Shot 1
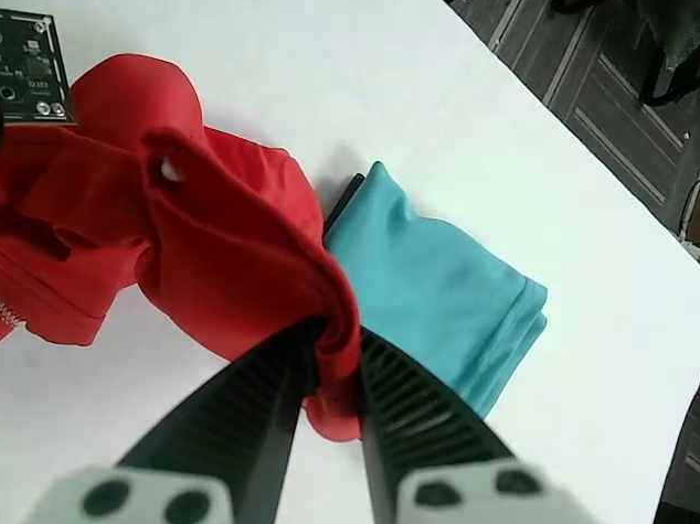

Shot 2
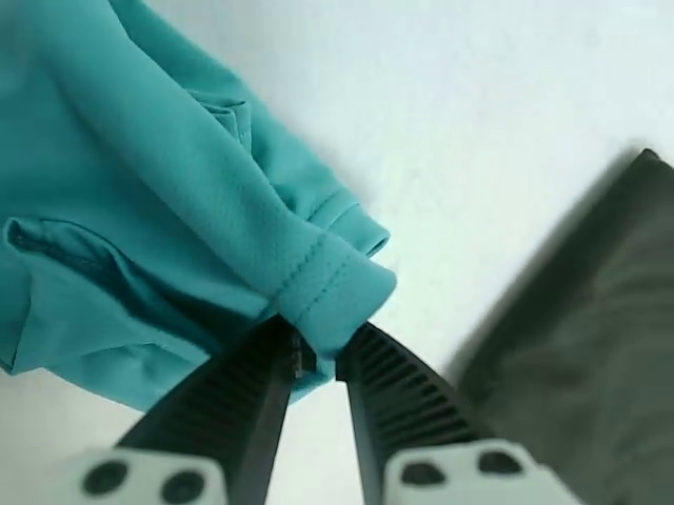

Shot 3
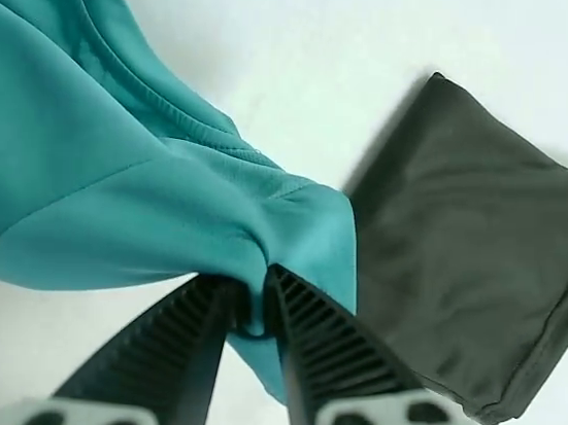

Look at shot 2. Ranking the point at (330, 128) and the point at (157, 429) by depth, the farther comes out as the point at (330, 128).
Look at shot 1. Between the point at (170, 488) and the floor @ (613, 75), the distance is 69.2 inches.
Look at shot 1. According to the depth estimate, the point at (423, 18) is 15.3 inches from the camera.
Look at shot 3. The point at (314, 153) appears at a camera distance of 10.4 inches.
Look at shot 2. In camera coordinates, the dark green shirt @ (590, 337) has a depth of 8.2 inches.
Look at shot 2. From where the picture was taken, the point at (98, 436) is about 8.7 inches away.
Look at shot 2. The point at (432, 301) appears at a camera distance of 8.7 inches.
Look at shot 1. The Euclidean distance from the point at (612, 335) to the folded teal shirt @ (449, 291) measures 8.1 inches.
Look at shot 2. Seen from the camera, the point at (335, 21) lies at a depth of 7.5 inches.
